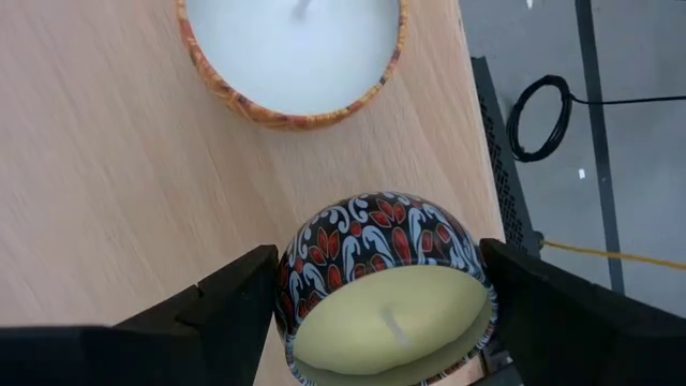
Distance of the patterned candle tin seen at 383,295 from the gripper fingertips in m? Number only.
0.020
